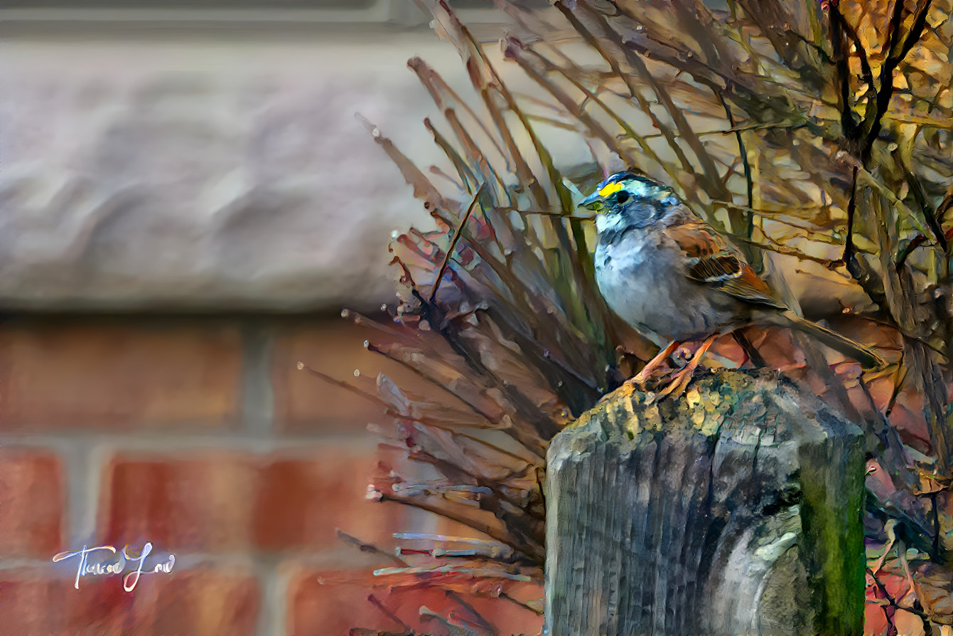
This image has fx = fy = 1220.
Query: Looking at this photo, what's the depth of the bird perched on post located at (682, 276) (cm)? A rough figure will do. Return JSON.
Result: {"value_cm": 60}
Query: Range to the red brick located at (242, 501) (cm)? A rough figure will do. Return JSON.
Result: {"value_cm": 84}
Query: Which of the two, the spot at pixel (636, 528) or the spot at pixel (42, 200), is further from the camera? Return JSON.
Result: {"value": "spot at pixel (42, 200)"}
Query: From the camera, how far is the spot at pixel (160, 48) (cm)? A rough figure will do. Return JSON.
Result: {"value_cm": 84}
